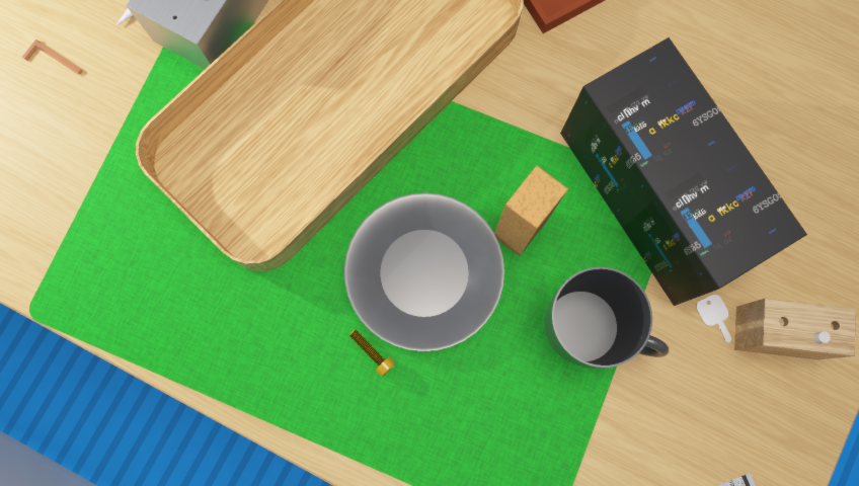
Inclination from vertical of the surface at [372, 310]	67 degrees
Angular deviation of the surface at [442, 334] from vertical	67 degrees
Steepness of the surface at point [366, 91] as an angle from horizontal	0 degrees
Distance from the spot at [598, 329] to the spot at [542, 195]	6.9 inches
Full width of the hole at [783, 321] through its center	0.3 inches
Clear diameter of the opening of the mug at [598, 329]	3.2 inches
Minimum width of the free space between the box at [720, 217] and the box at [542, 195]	2.5 inches
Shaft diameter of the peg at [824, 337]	0.4 inches
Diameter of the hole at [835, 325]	0.3 inches
